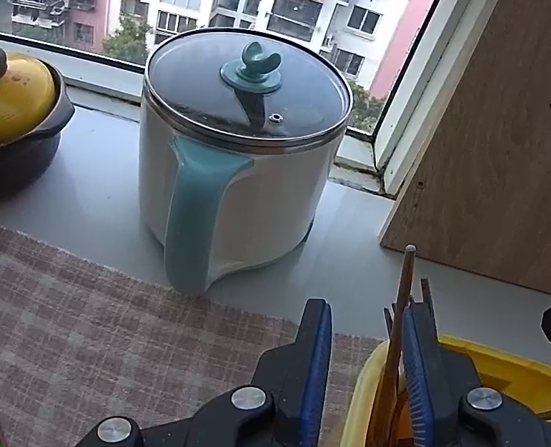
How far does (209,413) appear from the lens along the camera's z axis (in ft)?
0.254

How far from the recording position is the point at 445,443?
0.069 m

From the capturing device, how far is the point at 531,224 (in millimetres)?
399

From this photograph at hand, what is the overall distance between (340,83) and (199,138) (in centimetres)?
14.3

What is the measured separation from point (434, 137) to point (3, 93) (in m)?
0.400

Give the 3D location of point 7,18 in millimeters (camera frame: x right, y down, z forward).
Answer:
(-405, -279, 501)

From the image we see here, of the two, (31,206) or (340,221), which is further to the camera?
(340,221)

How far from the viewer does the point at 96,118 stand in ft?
1.611

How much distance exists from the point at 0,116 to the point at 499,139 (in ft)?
1.483

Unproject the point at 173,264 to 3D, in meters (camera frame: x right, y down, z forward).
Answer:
(-0.072, 0.029, 0.302)

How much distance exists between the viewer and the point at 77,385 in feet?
0.954

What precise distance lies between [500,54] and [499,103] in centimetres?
4.6

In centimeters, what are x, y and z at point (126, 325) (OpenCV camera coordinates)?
(-12.2, 8.1, 33.3)

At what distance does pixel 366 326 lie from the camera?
15.02 inches

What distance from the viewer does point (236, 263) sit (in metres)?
0.365

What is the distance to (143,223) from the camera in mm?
407

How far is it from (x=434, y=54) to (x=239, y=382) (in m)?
0.351

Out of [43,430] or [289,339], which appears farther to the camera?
[289,339]

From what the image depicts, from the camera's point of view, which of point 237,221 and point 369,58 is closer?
point 237,221

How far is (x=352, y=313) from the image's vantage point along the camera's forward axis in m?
0.388

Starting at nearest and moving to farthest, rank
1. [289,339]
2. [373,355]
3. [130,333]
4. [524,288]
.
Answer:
[373,355] < [130,333] < [289,339] < [524,288]

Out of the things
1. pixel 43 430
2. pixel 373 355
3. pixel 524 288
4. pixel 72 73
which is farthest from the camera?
pixel 72 73

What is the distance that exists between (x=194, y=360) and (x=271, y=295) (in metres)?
0.094
